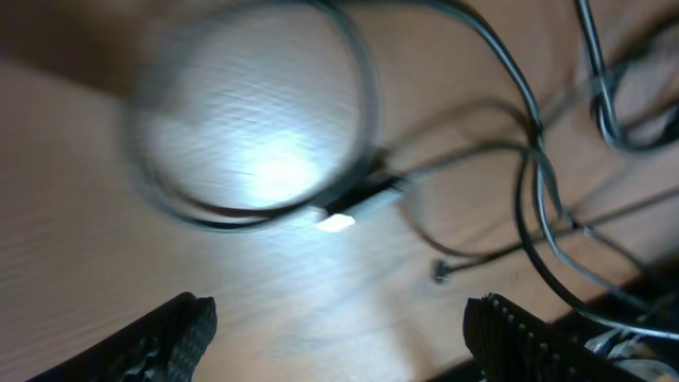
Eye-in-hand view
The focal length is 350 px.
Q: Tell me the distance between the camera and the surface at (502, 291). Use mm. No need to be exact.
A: Around 281 millimetres.
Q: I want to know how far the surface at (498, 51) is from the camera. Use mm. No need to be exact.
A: Around 146 millimetres.
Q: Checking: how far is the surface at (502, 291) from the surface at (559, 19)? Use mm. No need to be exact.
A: Around 208 millimetres.
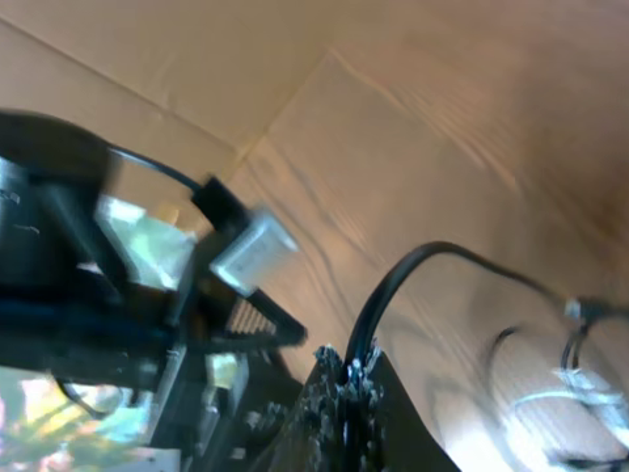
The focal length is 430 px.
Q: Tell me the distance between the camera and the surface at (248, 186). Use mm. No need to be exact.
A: Around 831 millimetres.
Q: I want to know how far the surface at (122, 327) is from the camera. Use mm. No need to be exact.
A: Around 223 millimetres.
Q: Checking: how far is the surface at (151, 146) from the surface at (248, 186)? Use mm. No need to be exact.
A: Around 189 millimetres.
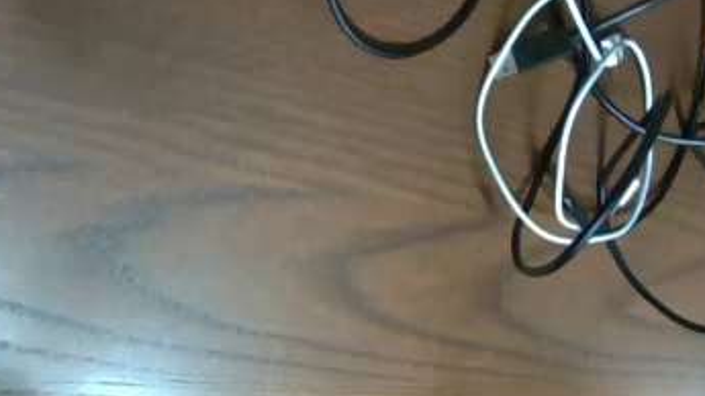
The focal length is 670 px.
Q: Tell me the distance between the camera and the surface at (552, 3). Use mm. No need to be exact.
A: Around 348 millimetres.
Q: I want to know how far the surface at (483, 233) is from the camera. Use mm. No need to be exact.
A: Around 360 millimetres.
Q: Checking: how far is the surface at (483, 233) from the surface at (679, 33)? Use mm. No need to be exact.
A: Around 162 millimetres.
